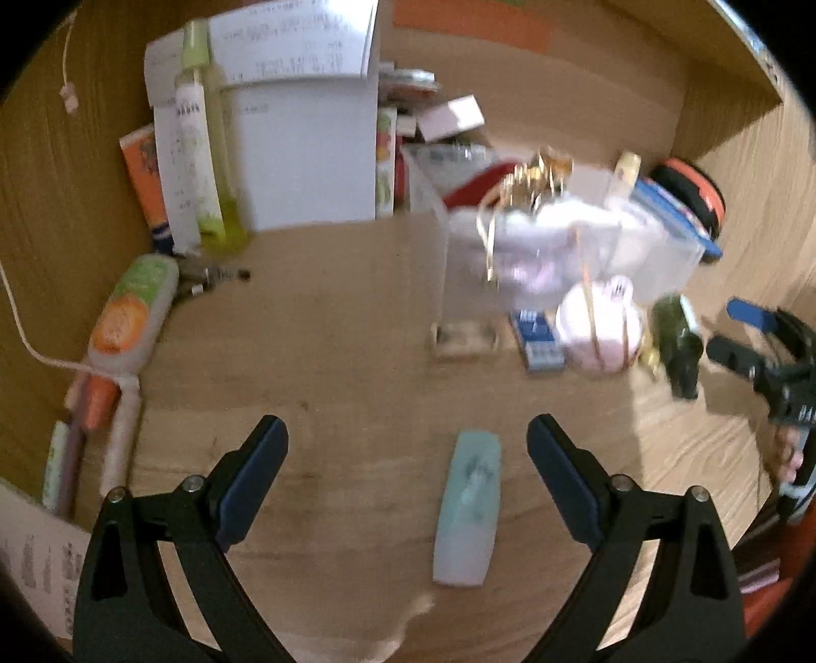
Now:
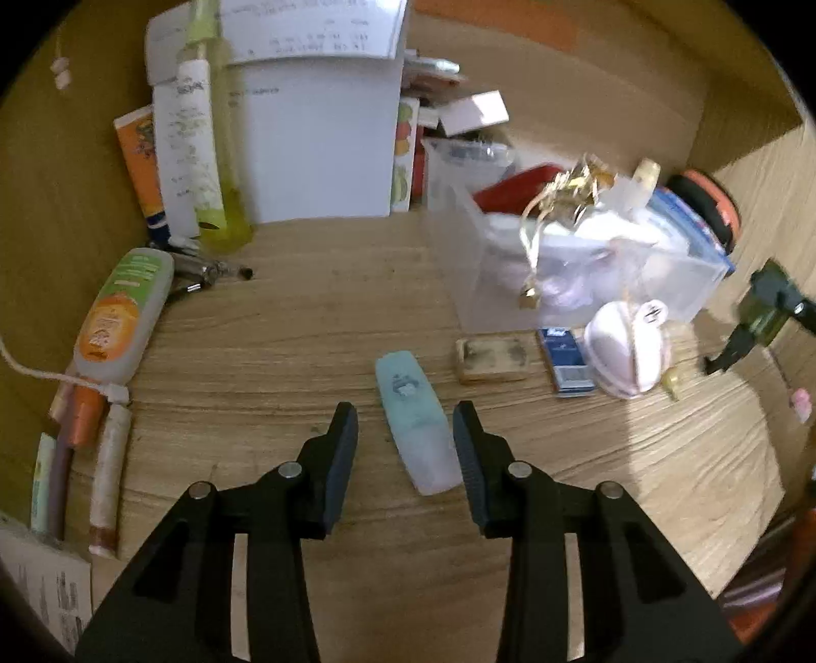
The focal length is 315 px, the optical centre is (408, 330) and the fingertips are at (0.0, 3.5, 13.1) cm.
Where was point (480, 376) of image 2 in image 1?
[452, 356]
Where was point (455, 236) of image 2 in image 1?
[428, 232]
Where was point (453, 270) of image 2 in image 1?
[429, 263]
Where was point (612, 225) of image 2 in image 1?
[573, 212]
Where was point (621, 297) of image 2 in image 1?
[584, 277]
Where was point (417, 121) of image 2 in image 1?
[396, 130]
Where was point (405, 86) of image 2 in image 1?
[383, 98]
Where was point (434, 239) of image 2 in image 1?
[415, 237]
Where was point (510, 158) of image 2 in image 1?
[488, 159]
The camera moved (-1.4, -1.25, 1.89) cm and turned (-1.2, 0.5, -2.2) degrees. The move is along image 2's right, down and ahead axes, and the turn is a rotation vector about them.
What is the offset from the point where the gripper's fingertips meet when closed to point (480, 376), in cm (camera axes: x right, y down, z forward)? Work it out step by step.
Match in image 1: (452, 356)
Lens distortion: small
Corrected for the turn = (452, 356) rotated by (1.2, -0.5, 2.2) degrees = (448, 351)
Shift in x = 448 - 480 = -32 px
Pixels from centre = 448 - 408 = 40 px
Depth = (focal length × move right - pixels from centre × move ahead) / shift = (315 × (-1.4) - 40 × 1.89) / (-32) = (-441 - 75.6) / (-32) = -516.6 / (-32) = 16.1 cm
Right of the camera = (x - centre x) × depth / focal length = (480 - 408) × 16.1 / 315 = 3.7 cm
Down from the camera = (y - centre y) × depth / focal length = (376 - 330) × 16.1 / 315 = 2.4 cm
Offset = (right, down, depth) - fingertips = (3.7, 2.4, 16.1) - (0.0, 3.5, 13.1) = (3.7, -1.1, 3.0) cm
Is that point where the fingertips would close? no
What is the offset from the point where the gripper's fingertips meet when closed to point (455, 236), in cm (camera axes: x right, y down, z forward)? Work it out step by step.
Match in image 1: (428, 232)
Lens distortion: small
Corrected for the turn = (428, 232) rotated by (1.2, -0.5, 2.2) degrees = (429, 226)
Shift in x = 429 - 455 = -26 px
Pixels from centre = 429 - 408 = 21 px
Depth = (focal length × move right - pixels from centre × move ahead) / shift = (315 × (-1.4) - 21 × 1.89) / (-26) = (-441 - 39.69) / (-26) = -480.69 / (-26) = 18.5 cm
Right of the camera ≈ 2.8 cm
Down from the camera ≈ -5.7 cm
Offset = (right, down, depth) - fingertips = (2.8, -5.7, 18.5) - (0.0, 3.5, 13.1) = (2.8, -9.2, 5.4) cm
Is that point where the fingertips would close? no
